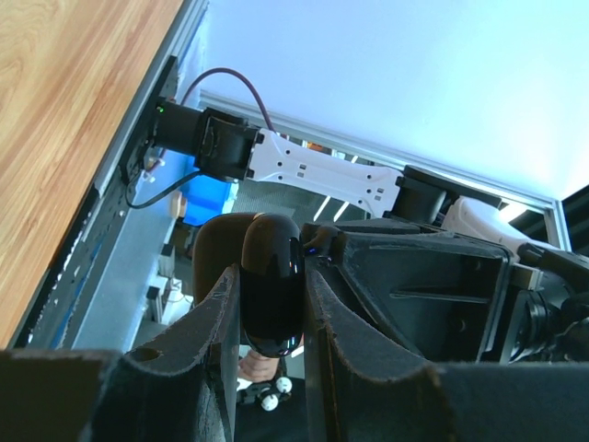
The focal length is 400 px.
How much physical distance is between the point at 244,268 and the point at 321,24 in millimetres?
686

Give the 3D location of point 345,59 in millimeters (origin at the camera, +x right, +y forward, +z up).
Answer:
(97, 767, 309)

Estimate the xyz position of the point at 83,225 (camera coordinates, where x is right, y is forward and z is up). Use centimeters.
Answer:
(-21.5, 39.5, -0.4)

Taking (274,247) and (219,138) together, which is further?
(219,138)

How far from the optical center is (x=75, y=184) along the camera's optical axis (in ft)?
1.14

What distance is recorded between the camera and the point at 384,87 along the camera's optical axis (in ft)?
2.65

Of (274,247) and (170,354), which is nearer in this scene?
(170,354)

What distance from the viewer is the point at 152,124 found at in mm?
504

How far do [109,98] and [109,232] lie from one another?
17.5cm

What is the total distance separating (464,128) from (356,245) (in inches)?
32.41

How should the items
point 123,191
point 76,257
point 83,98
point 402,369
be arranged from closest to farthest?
point 402,369
point 83,98
point 76,257
point 123,191

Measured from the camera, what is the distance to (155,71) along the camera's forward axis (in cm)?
50.1

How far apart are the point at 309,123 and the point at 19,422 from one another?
0.93 meters

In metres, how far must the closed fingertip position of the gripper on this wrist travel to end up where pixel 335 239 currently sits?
0.03

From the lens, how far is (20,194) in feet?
0.86

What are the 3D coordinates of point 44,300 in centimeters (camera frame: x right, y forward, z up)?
(-23.0, 35.3, -7.3)

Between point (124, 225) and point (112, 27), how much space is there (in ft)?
0.92

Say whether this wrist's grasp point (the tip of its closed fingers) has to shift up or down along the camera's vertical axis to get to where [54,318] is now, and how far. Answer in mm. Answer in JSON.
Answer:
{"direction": "down", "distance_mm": 78}

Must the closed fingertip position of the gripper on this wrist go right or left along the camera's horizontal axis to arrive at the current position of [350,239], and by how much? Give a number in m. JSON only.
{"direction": "right", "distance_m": 0.029}

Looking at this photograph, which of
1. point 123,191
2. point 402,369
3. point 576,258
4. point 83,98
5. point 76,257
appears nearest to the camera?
point 402,369

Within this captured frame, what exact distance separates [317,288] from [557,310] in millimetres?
202

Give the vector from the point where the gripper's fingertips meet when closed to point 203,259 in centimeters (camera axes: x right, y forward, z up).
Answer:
(-2.8, 0.7, 0.4)

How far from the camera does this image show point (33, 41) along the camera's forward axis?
23.0 cm

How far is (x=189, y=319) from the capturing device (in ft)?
0.30

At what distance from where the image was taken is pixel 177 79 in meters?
0.59

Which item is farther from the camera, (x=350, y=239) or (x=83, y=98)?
(x=83, y=98)

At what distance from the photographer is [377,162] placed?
0.95 m
